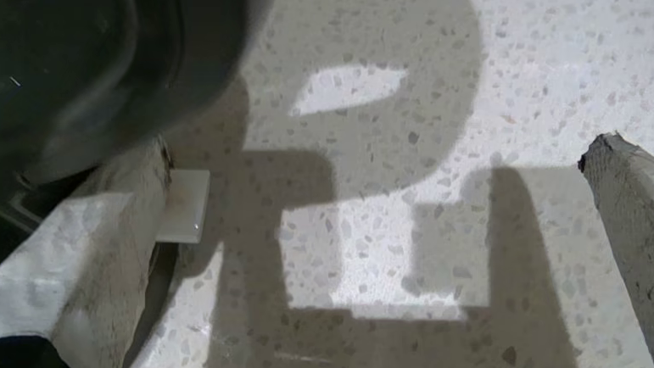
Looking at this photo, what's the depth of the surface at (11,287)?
I'd say 3.2 in.
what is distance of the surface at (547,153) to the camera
The camera is 6.7 in from the surface at (547,153).
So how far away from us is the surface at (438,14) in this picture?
Its depth is about 7.7 in.
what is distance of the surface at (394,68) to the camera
I'd estimate 7.4 in.
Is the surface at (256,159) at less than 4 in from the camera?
no
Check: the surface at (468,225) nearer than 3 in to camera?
no
